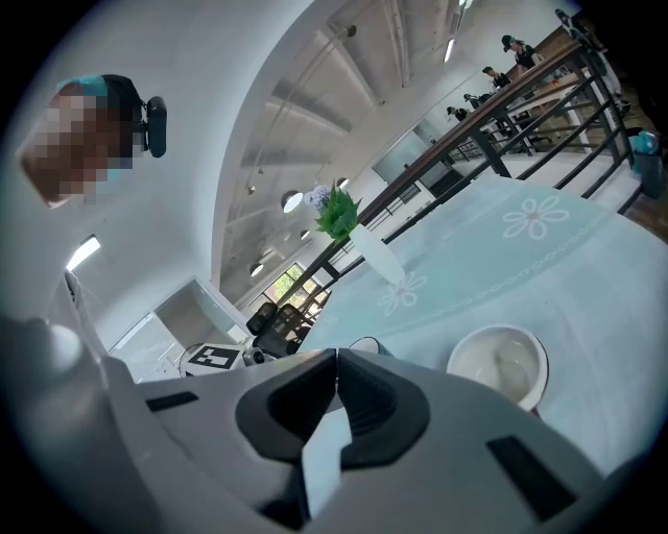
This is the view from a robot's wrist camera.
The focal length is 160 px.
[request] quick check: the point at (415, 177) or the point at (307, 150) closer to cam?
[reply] point at (415, 177)
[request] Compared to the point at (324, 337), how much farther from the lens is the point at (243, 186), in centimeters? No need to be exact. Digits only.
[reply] 225
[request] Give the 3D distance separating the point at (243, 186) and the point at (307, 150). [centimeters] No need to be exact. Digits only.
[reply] 211
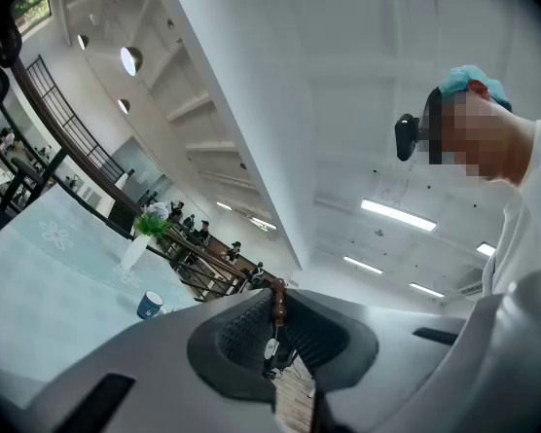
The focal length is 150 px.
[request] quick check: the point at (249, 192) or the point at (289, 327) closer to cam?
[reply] point at (289, 327)
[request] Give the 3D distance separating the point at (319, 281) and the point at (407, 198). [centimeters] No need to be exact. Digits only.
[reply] 388
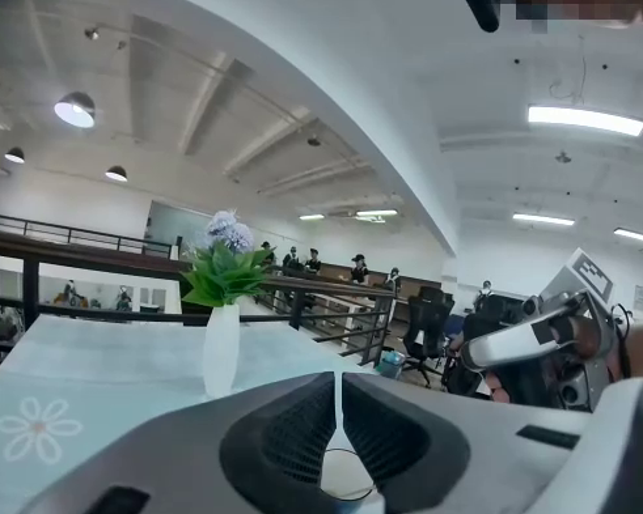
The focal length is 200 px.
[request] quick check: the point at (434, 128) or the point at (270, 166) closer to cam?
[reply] point at (434, 128)
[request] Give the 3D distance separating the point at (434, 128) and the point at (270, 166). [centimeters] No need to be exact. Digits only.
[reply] 391
